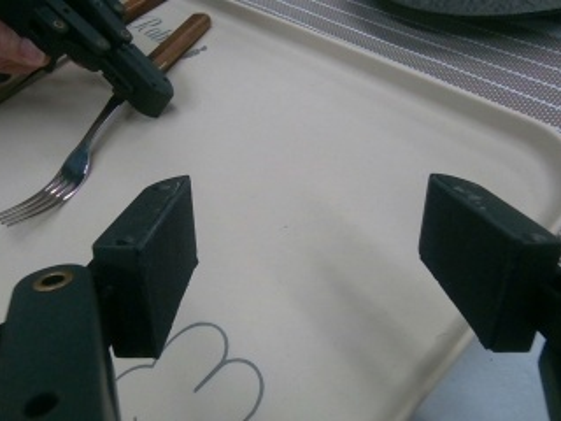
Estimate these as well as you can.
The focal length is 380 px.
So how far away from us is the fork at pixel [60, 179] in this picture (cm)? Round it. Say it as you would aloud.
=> twenty-three centimetres
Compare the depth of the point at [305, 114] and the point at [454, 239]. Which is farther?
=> the point at [305, 114]
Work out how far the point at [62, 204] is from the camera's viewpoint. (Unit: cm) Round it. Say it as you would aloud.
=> twenty-two centimetres
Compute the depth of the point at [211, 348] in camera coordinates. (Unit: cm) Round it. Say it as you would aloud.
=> sixteen centimetres
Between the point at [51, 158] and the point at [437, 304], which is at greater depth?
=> the point at [51, 158]
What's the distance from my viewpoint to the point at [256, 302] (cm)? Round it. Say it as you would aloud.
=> sixteen centimetres
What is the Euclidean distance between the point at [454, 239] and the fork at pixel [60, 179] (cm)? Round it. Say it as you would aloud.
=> twenty-three centimetres
